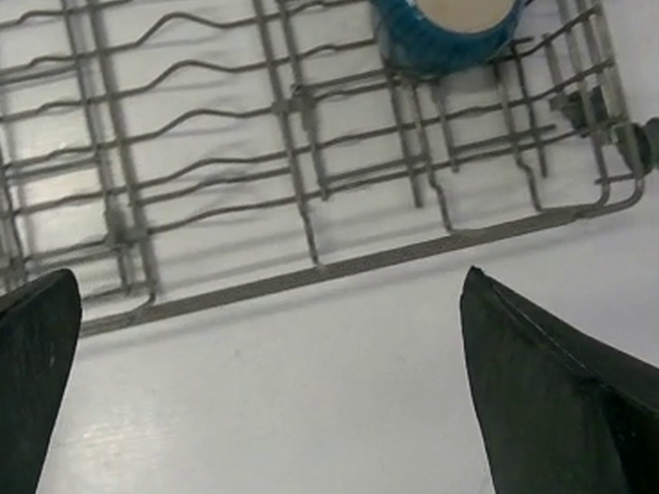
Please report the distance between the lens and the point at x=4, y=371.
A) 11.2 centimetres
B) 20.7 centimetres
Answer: A)
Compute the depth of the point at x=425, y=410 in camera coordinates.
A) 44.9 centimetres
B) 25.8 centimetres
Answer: A)
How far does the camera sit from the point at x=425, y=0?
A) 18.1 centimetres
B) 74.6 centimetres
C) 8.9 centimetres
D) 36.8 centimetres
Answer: D)
